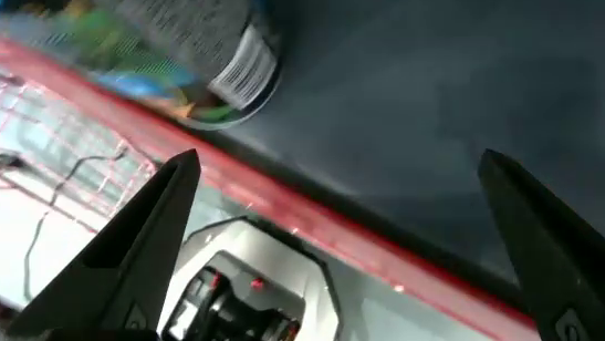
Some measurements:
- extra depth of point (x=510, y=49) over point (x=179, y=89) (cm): 3.1
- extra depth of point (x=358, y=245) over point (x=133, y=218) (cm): 8.1
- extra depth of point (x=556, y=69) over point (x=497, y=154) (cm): 3.8
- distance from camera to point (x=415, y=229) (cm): 15.6
